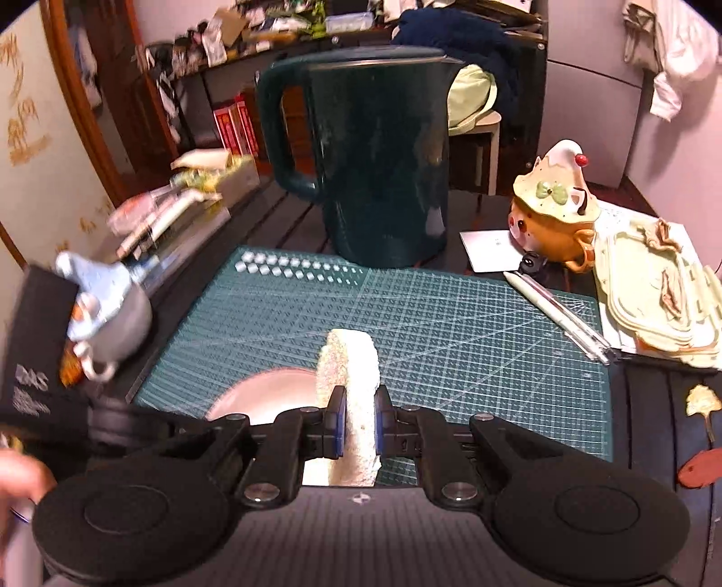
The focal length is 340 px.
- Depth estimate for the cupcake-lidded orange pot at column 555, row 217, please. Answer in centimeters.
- Depth: 29.7 cm.
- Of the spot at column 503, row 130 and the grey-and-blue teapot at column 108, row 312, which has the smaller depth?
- The nearer one is the grey-and-blue teapot at column 108, row 312.
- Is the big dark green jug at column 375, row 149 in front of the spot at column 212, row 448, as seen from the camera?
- No.
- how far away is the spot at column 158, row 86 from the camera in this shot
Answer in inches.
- Maybe 55.8 in.
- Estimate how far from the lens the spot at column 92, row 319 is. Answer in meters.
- Somewhere near 0.267 m.
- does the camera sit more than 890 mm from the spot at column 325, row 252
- No.
